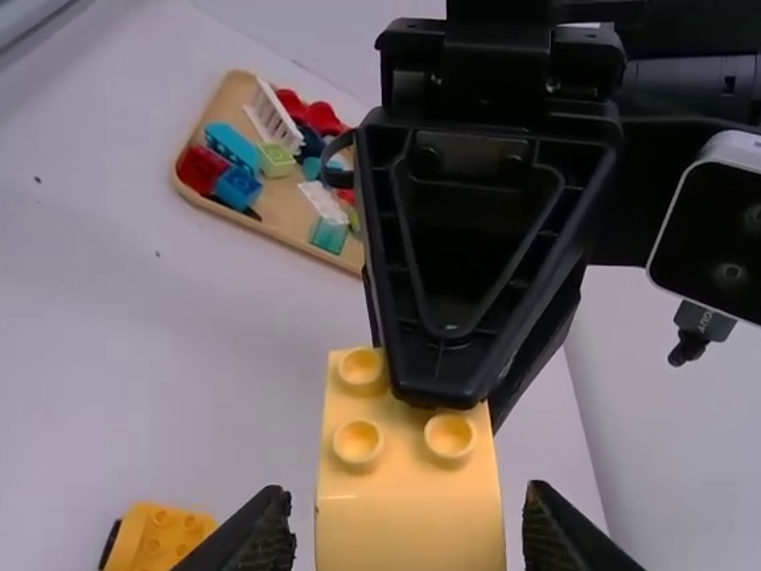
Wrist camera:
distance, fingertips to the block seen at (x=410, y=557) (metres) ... 0.010
